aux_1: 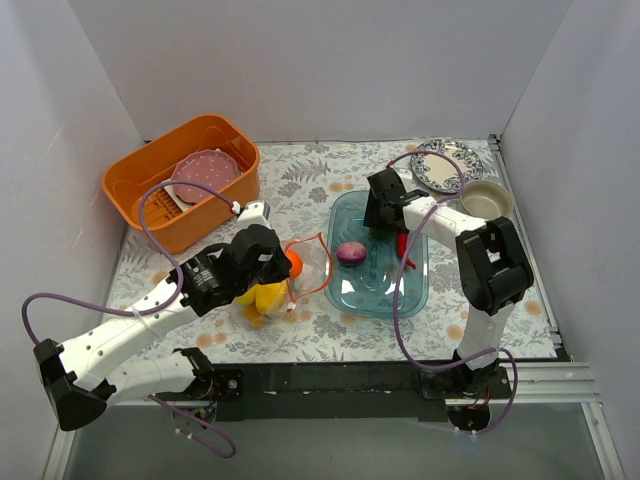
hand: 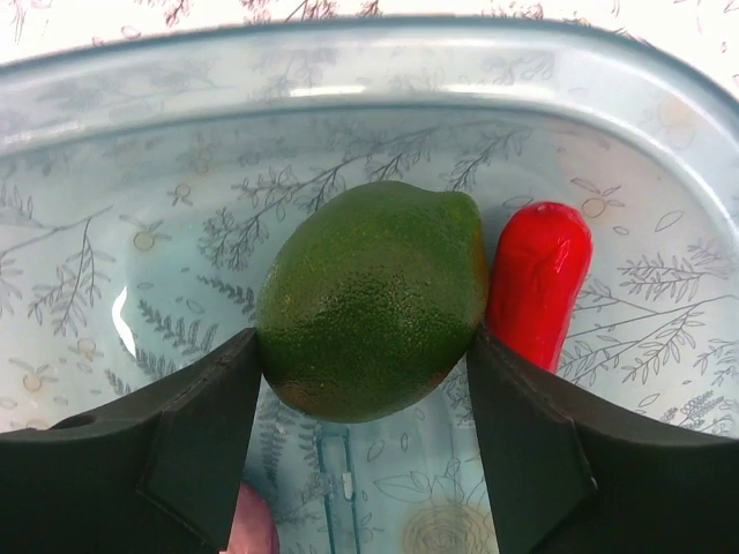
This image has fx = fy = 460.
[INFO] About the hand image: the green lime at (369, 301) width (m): 0.066
